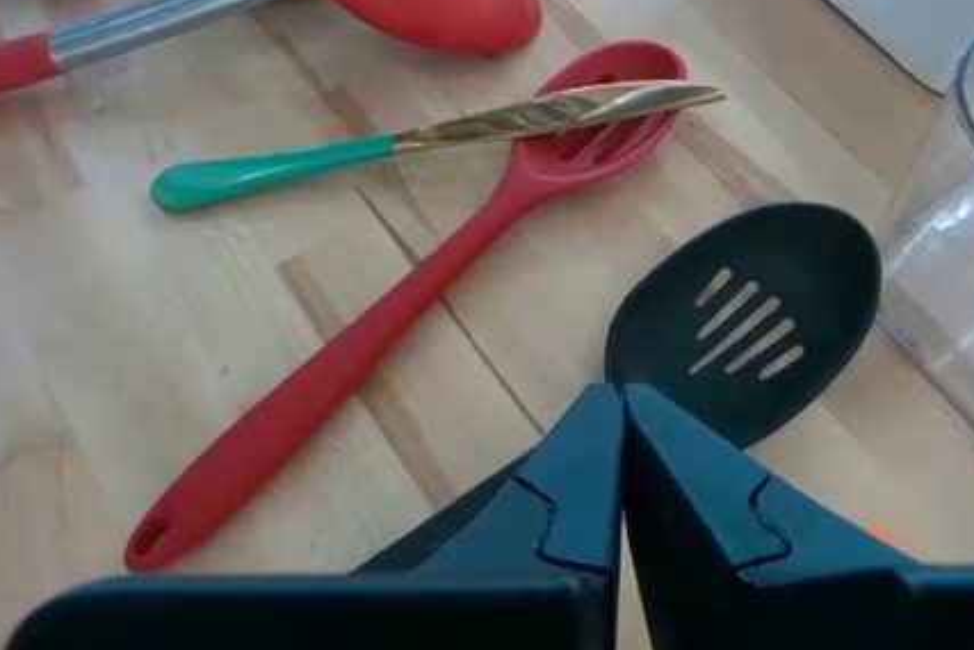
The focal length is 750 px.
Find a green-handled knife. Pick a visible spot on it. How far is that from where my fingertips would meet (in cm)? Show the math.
Where the fingertips would meet: pixel (633, 423), depth ~ 10.9 cm
Green-handled knife: pixel (420, 140), depth ~ 29.9 cm
Ahead = object depth - fingertip depth = 29.9 - 10.9 = 19.0 cm
Right of the fingertips ~ -6.7 cm
Down from the fingertips ~ -8.1 cm
Distance = sqrt(ahead**2 + right**2 + down**2) = sqrt(19.0**2 + (-6.7)**2 + (-8.1)**2) = 21.7 cm
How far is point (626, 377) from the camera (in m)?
0.261
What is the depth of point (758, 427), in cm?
25.0
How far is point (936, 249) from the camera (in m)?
0.292
